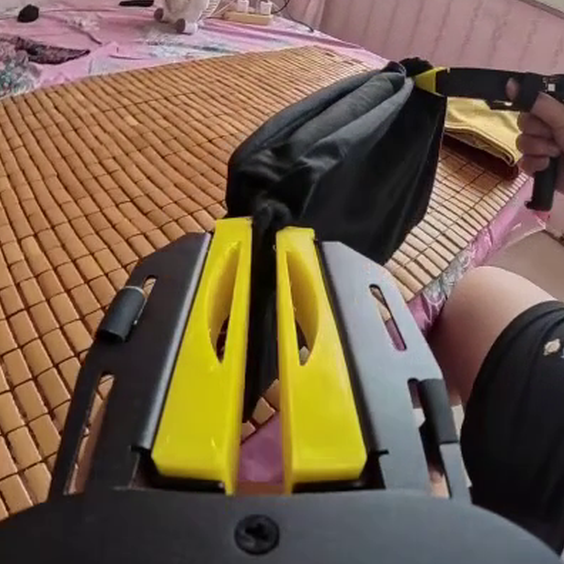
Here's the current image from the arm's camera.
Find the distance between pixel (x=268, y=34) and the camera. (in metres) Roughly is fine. 1.20 m
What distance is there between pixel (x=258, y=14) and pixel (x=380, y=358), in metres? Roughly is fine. 1.57 m
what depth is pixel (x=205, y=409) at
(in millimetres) 73 mm
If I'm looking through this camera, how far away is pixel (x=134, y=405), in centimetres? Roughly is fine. 7 cm
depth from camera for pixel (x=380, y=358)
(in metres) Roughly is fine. 0.08 m
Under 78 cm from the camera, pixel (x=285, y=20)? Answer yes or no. no
